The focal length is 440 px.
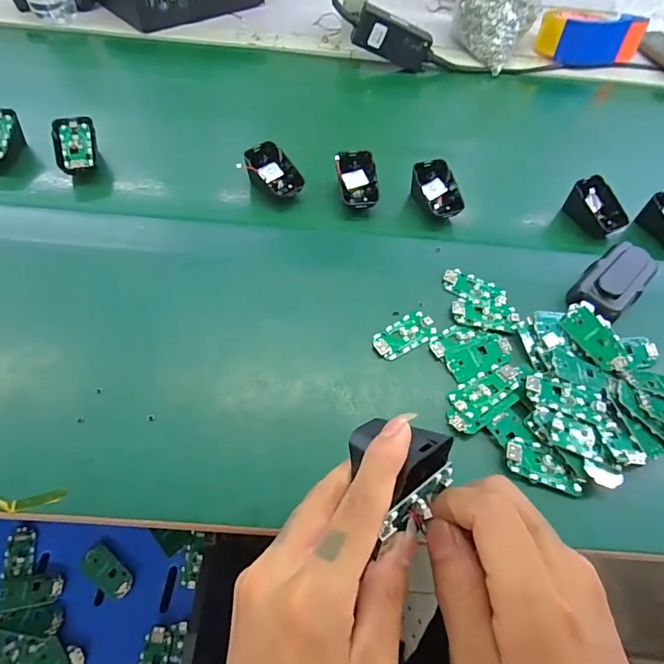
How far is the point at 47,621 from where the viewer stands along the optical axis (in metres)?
0.470

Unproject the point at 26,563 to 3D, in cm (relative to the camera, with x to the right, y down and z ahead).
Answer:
(-33.9, 25.6, 49.5)

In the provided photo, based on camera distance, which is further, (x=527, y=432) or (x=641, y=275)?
(x=641, y=275)

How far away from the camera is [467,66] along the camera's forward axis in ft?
2.331

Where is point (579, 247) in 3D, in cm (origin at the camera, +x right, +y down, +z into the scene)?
(29.0, -9.9, 52.2)

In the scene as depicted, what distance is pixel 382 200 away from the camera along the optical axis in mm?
814

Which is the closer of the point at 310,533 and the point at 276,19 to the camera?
the point at 310,533

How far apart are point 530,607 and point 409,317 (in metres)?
0.284

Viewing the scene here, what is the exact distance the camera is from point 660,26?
81.3cm

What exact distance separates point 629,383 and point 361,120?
0.582 metres

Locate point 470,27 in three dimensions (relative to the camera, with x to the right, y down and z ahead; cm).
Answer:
(22.0, -48.3, 70.0)

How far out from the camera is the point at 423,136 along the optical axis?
0.776 metres

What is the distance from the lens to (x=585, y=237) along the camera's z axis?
51.5cm

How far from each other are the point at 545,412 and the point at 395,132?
57.6 centimetres

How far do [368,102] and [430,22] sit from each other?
22.4 centimetres

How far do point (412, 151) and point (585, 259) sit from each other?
403 millimetres

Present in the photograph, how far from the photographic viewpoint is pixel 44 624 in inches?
18.44

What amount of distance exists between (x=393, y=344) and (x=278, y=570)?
0.258 meters

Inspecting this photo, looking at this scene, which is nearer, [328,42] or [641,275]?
[641,275]

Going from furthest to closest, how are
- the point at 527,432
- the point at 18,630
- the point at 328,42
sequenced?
1. the point at 328,42
2. the point at 18,630
3. the point at 527,432

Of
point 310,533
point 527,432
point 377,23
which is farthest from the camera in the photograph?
point 377,23

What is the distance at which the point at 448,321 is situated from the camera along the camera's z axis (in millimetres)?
426

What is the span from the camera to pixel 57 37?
0.719 meters
